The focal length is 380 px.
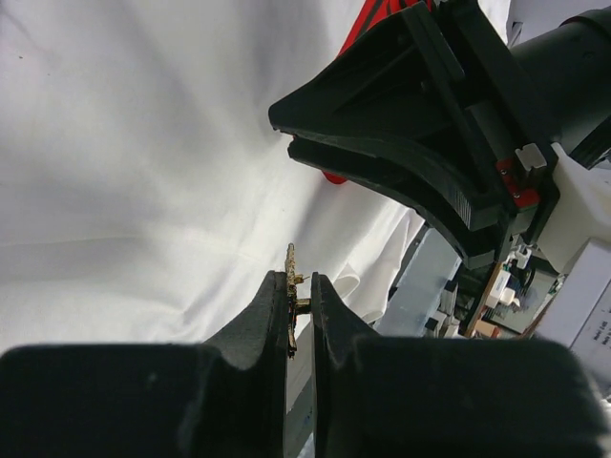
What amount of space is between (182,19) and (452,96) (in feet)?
0.36

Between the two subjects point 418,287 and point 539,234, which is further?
point 418,287

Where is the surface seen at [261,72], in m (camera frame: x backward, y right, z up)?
(-0.196, -0.024, 0.083)

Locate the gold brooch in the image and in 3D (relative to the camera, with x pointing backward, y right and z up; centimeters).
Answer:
(291, 284), at (-12.4, -0.5, -1.8)

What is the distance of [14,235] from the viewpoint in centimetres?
13.0

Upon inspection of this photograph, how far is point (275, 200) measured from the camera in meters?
0.25

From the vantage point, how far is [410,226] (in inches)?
18.93

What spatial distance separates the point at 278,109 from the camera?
0.619ft

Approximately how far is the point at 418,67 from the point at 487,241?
81 millimetres

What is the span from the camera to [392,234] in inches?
18.25

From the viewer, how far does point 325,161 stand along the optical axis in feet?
0.67

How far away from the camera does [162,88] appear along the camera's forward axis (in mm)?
155

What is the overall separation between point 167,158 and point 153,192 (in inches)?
0.65

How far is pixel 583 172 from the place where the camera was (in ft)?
0.37

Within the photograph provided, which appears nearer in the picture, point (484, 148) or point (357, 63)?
point (484, 148)

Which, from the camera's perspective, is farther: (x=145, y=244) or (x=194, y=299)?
(x=194, y=299)

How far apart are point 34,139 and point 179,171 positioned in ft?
0.20

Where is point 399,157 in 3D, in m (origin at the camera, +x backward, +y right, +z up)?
(-0.152, 0.038, 0.030)
